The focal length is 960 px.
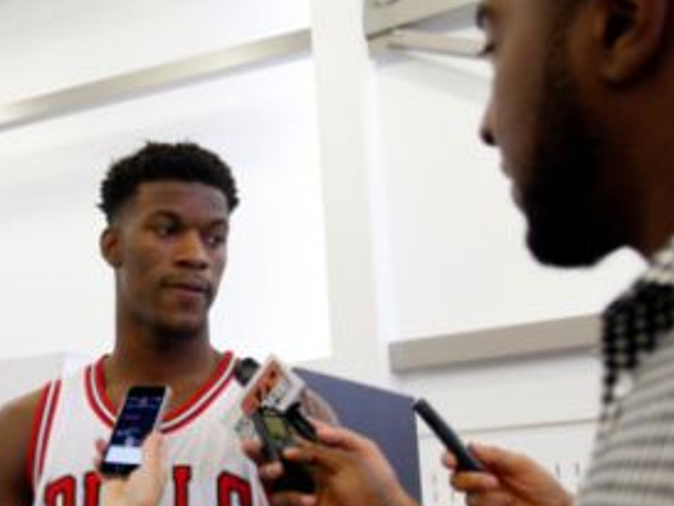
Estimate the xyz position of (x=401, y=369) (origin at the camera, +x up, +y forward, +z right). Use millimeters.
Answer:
(-546, 4617, 293)

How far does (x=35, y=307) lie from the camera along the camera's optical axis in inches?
232

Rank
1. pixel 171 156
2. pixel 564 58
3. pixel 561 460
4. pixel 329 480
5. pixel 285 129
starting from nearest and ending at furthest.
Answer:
pixel 564 58 → pixel 329 480 → pixel 171 156 → pixel 561 460 → pixel 285 129

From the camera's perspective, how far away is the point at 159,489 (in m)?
1.40

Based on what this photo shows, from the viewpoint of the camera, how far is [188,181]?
2.03 metres

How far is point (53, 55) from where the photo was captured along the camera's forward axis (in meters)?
6.41

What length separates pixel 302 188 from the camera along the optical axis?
211 inches

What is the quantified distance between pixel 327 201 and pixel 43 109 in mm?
2183

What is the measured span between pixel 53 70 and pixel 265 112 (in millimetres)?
1779

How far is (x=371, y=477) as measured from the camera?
1.45 meters

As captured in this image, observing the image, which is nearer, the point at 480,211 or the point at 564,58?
the point at 564,58

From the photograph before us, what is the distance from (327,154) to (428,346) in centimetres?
111

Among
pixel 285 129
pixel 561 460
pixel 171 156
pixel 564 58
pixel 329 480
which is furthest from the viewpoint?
pixel 285 129

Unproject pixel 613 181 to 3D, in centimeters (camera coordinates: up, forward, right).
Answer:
(6, 87, 24)

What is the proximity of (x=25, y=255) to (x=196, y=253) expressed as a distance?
445cm

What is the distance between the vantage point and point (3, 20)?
21.9ft

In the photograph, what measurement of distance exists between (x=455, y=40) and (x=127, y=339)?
10.9 feet

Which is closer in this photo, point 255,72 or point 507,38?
point 507,38

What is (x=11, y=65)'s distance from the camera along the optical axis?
654 cm

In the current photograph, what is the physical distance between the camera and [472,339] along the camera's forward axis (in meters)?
4.50

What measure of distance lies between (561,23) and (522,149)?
4.6 inches

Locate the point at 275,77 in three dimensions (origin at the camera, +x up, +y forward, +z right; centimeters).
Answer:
(101, 557, -36)

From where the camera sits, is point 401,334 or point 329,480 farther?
point 401,334
